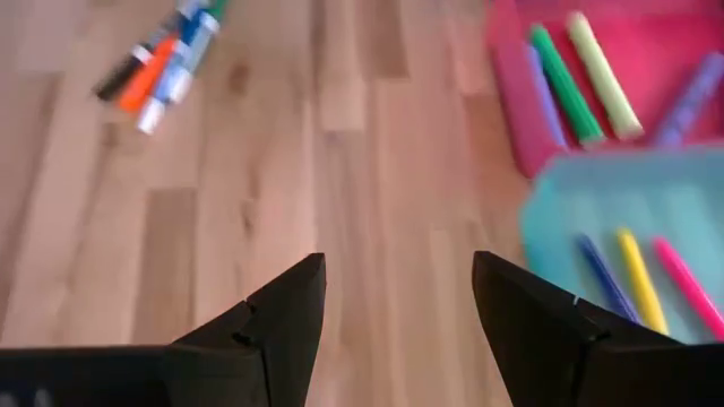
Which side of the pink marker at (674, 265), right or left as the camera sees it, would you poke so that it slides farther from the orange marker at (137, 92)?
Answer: left
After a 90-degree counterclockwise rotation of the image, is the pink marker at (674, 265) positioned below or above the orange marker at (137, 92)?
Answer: above
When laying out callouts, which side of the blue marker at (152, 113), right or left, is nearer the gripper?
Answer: right
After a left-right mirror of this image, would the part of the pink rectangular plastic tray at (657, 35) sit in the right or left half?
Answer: left
